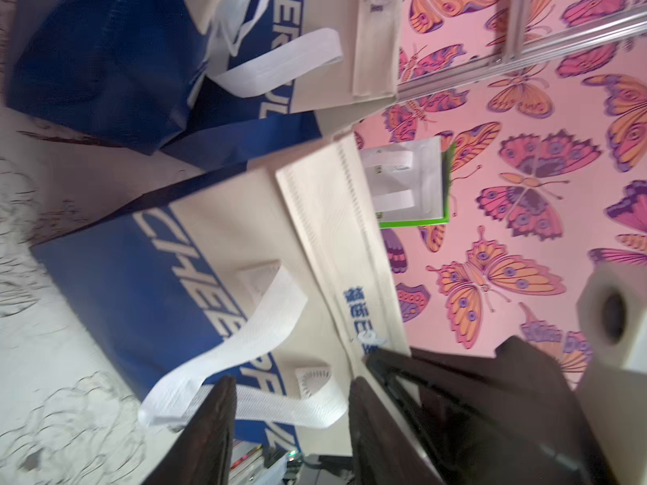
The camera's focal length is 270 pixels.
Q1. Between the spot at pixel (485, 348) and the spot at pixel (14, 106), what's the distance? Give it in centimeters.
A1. around 85.3cm

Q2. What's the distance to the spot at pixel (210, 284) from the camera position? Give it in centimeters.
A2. around 14.3cm

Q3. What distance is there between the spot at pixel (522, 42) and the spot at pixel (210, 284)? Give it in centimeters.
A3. around 80.0cm

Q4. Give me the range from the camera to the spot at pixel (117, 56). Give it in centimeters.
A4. around 16.2cm

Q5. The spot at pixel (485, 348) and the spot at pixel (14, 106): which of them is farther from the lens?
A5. the spot at pixel (485, 348)

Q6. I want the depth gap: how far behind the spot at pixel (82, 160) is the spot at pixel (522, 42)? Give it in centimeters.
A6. around 38.3cm

